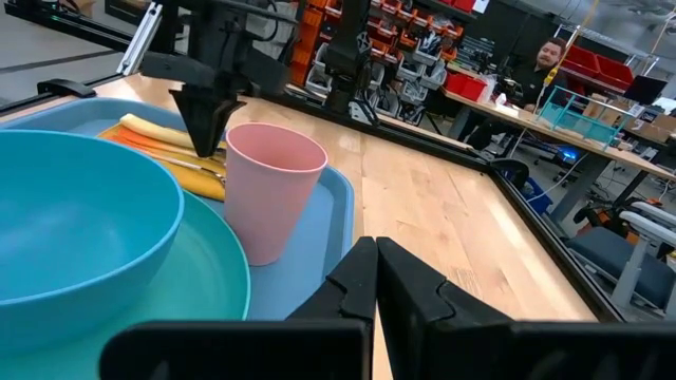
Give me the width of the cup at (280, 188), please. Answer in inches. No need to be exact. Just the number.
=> 3
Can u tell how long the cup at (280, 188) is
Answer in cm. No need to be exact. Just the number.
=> 12
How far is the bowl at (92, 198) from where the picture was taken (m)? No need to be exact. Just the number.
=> 0.26
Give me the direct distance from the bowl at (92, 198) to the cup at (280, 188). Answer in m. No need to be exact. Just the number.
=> 0.15
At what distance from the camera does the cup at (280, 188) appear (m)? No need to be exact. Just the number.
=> 0.26
